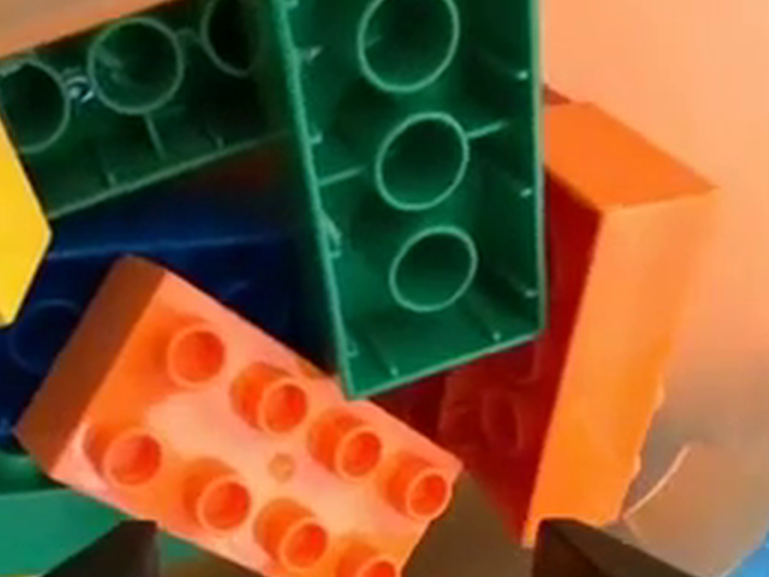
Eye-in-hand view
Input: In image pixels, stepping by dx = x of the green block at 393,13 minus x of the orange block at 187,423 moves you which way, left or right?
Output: right
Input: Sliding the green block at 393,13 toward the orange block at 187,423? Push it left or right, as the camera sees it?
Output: left
